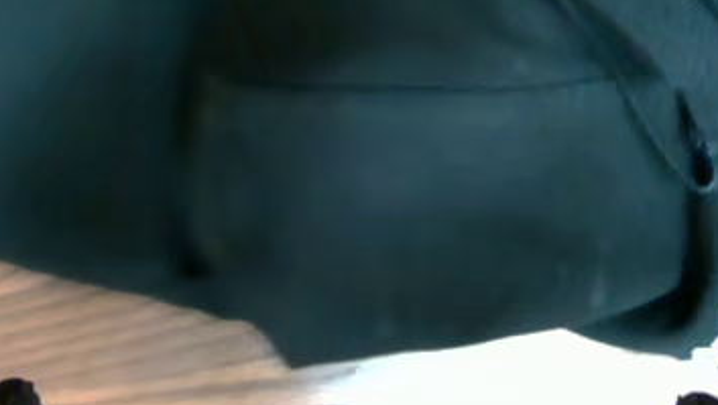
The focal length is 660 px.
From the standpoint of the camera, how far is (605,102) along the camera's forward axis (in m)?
0.168

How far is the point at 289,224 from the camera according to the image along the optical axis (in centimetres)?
17.5

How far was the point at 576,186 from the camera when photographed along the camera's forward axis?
174 mm

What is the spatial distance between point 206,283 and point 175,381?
0.033 metres

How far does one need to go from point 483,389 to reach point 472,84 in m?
0.089

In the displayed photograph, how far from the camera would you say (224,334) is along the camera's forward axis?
0.186m

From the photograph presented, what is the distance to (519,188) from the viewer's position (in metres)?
0.174

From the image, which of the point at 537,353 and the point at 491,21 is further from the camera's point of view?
the point at 537,353

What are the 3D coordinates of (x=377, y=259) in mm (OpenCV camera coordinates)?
(5, 15, 179)

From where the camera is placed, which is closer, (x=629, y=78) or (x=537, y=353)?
(x=629, y=78)

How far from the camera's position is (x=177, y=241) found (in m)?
0.177

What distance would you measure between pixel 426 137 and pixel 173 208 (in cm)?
6.8

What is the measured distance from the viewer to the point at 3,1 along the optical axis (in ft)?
0.514

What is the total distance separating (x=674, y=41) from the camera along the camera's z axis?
6.39 inches

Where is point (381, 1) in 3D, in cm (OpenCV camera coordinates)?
(0.5, -4.9, 15.8)

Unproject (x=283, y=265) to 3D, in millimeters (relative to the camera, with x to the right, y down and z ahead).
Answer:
(-20, 17, 179)

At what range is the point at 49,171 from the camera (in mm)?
170

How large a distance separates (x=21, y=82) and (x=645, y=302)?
0.573 ft

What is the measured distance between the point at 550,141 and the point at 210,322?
0.104m

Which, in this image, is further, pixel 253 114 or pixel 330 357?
pixel 330 357

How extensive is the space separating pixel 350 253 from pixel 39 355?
3.66 inches
